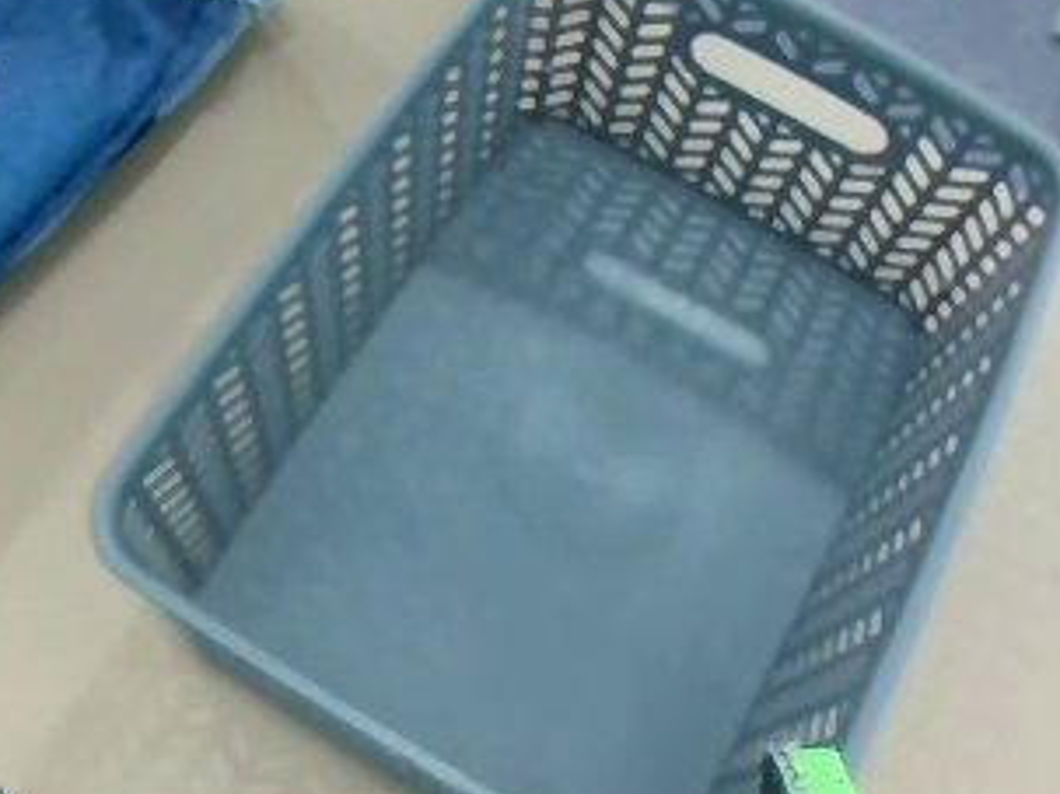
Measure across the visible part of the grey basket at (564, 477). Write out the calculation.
Physical span ≈ 22.1 cm
Edges: (304, 215), (936, 576)
Apparent span = √((936 − 304)² + (576 − 215)²) = 728 px
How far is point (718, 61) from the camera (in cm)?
55.1
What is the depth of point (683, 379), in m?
0.511
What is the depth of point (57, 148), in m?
0.470
